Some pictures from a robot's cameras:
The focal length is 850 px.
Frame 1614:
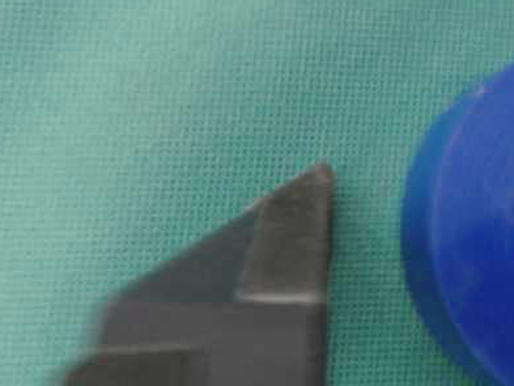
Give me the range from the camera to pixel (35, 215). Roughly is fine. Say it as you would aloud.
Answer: Sixteen centimetres
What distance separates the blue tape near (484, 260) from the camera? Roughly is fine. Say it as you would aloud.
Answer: Fifteen centimetres
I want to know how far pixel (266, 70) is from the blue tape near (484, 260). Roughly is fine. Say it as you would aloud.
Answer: Six centimetres
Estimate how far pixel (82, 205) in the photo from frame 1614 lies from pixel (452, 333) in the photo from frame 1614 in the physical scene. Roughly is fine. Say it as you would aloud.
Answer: Seven centimetres
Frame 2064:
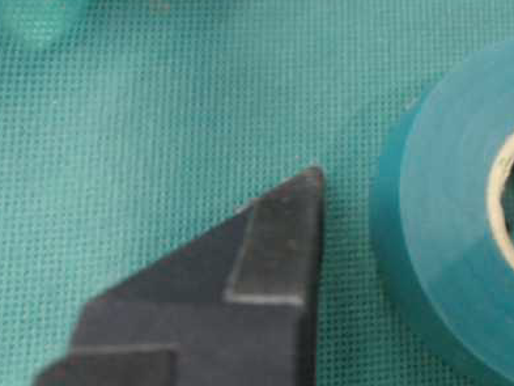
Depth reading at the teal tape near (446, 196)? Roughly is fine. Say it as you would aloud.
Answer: Sixteen centimetres
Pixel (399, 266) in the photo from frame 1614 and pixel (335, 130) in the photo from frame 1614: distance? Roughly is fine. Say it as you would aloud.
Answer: Three centimetres
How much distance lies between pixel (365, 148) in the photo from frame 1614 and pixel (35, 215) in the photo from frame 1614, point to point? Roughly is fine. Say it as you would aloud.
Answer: Seven centimetres
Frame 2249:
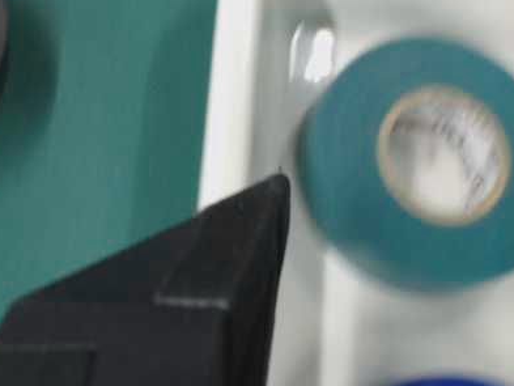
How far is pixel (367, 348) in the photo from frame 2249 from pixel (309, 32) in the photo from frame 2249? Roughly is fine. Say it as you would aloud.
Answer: Nine centimetres
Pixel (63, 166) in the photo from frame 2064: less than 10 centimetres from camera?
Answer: No
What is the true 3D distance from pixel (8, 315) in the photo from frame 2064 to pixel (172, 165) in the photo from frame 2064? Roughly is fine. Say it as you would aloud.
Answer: Four centimetres
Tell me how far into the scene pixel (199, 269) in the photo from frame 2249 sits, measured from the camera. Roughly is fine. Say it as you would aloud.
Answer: Ten centimetres
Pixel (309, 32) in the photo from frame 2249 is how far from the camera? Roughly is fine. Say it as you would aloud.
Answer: Twenty-five centimetres
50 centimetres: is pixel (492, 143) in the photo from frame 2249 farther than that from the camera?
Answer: No
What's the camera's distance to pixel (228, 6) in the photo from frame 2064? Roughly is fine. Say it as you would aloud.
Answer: Seventeen centimetres
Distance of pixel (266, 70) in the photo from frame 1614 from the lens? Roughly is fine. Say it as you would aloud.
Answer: Seventeen centimetres
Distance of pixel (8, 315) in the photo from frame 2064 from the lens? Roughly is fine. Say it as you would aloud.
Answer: Sixteen centimetres
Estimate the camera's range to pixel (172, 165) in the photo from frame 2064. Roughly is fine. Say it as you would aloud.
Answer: Seventeen centimetres
